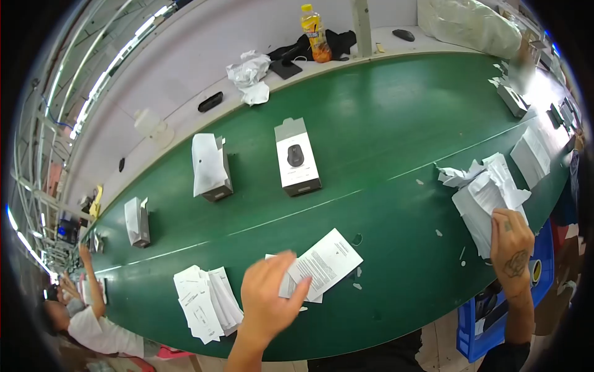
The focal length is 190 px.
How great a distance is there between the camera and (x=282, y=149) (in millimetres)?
386

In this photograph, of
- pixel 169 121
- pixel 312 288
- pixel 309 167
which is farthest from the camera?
pixel 169 121

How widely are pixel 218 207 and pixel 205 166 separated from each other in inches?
4.62

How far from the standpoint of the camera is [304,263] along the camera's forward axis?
33.1 centimetres

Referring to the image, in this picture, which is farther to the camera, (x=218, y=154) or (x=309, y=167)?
(x=218, y=154)

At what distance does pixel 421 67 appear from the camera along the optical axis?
0.443m

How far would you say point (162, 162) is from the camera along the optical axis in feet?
1.877

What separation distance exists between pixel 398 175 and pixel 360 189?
0.286 ft

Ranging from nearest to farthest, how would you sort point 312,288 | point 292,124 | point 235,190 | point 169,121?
point 312,288 < point 292,124 < point 235,190 < point 169,121

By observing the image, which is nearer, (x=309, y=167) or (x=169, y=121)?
(x=309, y=167)

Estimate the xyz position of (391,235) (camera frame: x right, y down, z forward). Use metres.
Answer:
(0.161, 0.073, 0.305)

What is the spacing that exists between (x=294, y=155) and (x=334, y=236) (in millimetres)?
172

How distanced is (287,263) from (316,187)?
0.174m

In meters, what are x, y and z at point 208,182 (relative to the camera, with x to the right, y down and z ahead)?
(-0.206, -0.026, 0.387)

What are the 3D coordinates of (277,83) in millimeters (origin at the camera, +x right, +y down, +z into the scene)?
(-76, -350, 529)

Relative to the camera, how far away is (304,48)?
0.562m

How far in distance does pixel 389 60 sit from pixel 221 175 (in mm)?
615

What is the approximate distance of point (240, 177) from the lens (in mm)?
458

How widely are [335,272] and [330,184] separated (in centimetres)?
17.3

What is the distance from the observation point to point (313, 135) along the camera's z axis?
0.449m

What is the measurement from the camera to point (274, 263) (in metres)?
0.252

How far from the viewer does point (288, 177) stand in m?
0.355

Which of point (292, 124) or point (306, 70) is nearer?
point (292, 124)
